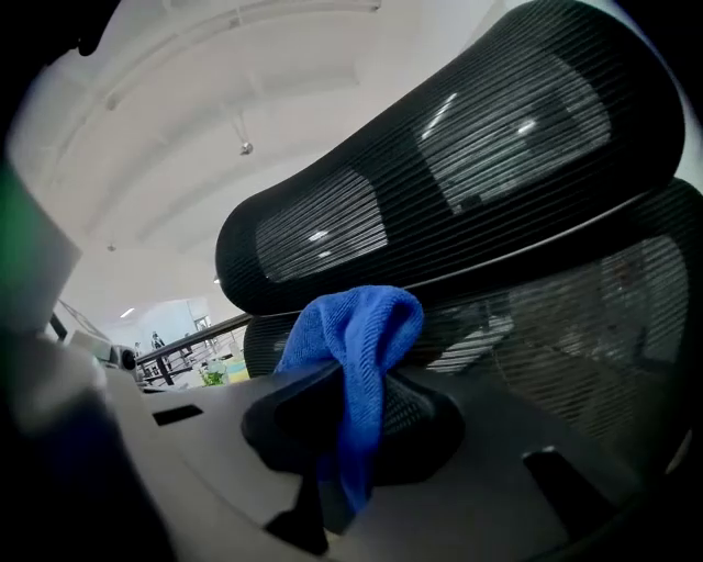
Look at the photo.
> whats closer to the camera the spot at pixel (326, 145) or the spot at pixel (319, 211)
the spot at pixel (319, 211)
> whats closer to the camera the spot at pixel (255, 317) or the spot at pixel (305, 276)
the spot at pixel (305, 276)
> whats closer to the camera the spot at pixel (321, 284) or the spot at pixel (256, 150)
the spot at pixel (321, 284)
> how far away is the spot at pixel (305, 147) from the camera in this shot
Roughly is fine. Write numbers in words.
one hundred nine inches
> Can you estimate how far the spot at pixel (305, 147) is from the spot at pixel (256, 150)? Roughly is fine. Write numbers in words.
thirty-eight inches
